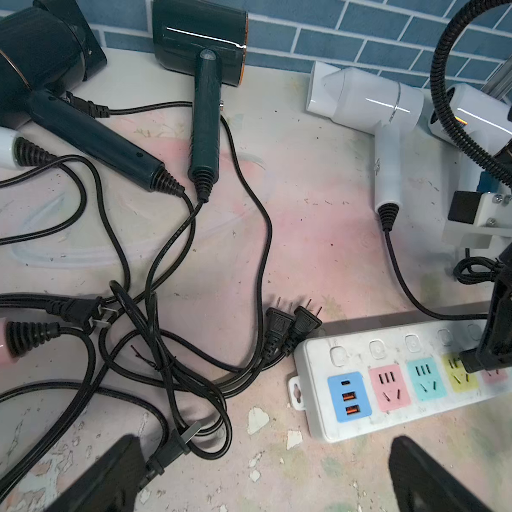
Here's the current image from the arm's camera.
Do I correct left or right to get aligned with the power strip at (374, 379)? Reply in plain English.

Measured against the claw, the power strip at (374, 379) lies right.

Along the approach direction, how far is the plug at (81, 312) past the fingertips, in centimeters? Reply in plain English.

Ignoring sideways offset, the plug at (81, 312) is ahead of the fingertips along the gripper's pointing direction by 12.4 centimeters.

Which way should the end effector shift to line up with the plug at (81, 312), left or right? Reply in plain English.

For alignment with the plug at (81, 312), the direction of travel is left.

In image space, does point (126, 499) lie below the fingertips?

Yes.

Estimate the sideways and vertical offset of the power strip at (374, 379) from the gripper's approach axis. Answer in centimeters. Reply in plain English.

The sideways and vertical offset from the gripper's axis to the power strip at (374, 379) is 9.4 centimeters to the right and 10.2 centimeters down.

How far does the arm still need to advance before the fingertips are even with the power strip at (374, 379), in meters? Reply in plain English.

The power strip at (374, 379) lies ahead of the gripper tips, along the gripper axis, by 0.123 meters.

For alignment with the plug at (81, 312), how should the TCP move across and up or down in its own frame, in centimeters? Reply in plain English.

The sideways and vertical offset from the gripper's axis to the plug at (81, 312) is 14.4 centimeters to the left and 3.7 centimeters down.

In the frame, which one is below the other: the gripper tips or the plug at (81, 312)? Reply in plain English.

The gripper tips appear below the plug at (81, 312) in the frame.

